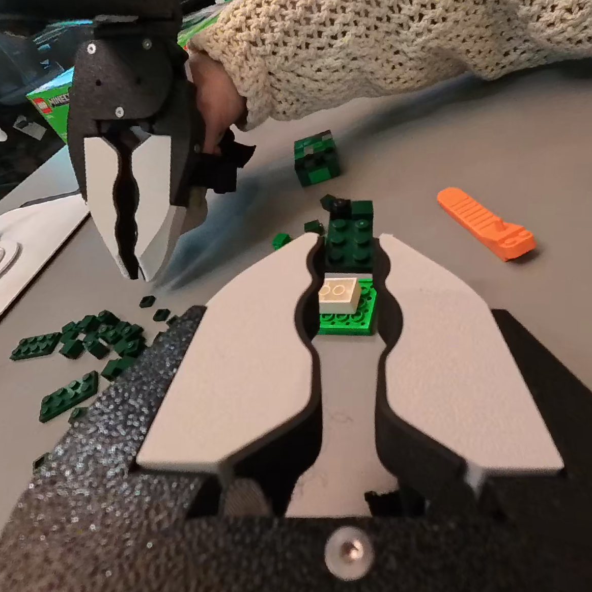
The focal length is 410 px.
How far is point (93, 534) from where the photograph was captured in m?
0.061

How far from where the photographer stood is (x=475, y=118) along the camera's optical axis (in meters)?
0.289

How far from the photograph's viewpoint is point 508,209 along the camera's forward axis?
0.710ft

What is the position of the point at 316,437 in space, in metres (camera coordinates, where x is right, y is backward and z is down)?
(0.005, -0.078, 0.026)

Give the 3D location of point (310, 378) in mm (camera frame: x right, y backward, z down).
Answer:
(4, -79, 15)

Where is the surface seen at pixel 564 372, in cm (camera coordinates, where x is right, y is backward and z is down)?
(5.3, -7.4, 1.5)

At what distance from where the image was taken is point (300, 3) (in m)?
0.249

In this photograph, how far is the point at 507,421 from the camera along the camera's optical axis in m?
0.067

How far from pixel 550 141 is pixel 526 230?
3.94 inches

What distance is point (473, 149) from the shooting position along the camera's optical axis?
26.4 centimetres

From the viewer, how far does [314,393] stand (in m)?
0.076

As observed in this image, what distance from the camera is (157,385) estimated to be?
81mm

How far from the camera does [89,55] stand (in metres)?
0.256
